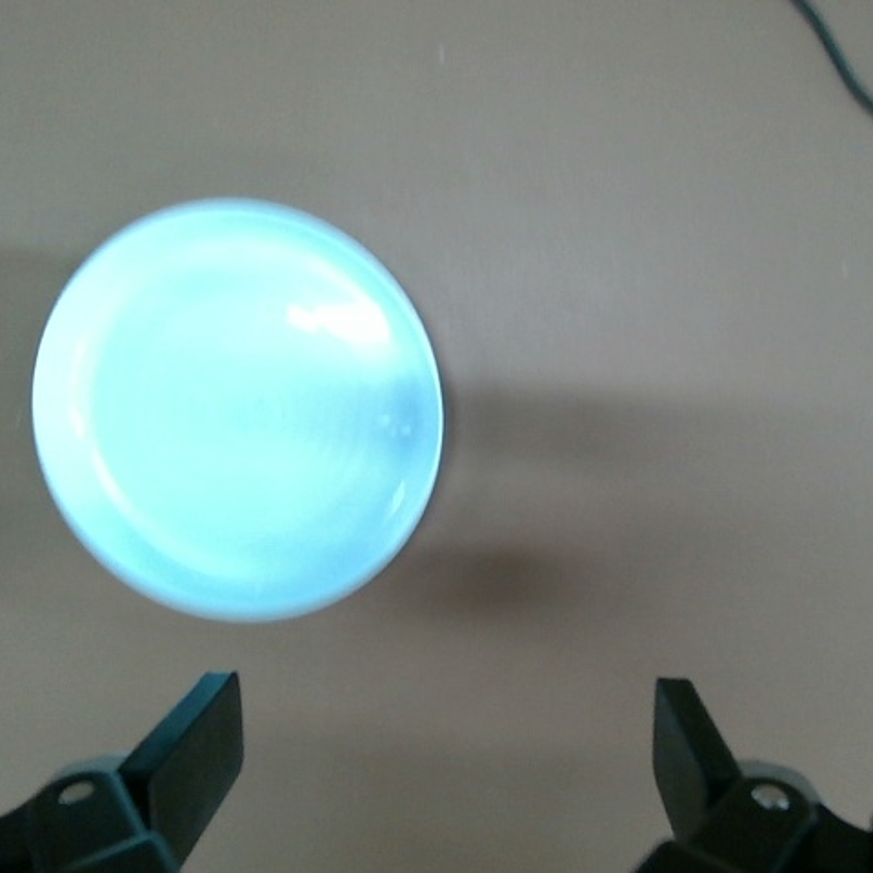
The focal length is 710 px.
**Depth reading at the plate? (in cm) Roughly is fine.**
By my estimate, the plate is 33 cm from the camera.

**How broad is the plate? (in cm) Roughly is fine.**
The physical width of the plate comes out to 19 cm.

